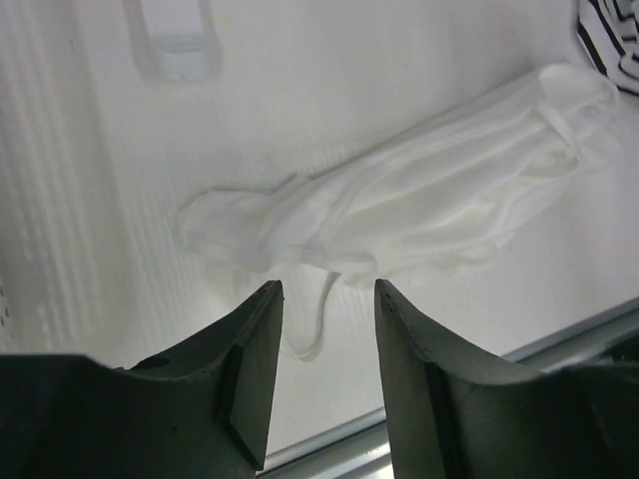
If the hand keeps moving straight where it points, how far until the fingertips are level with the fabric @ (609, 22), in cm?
26.3

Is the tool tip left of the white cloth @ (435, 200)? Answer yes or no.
Yes

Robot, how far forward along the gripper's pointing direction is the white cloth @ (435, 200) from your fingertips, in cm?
11.2

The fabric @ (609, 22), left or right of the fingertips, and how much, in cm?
right: 23.1

